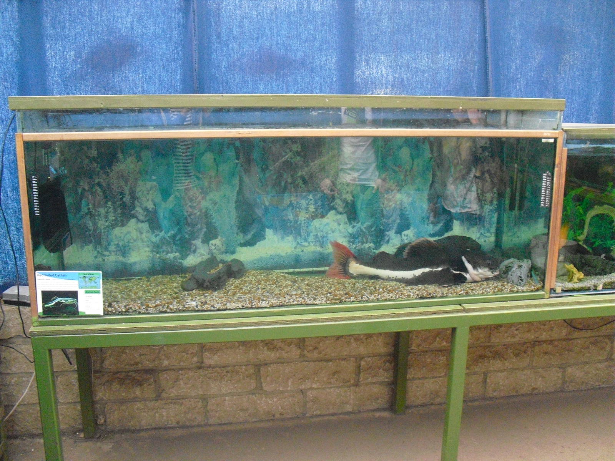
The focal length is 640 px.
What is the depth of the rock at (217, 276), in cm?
240.9
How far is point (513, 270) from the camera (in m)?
2.421
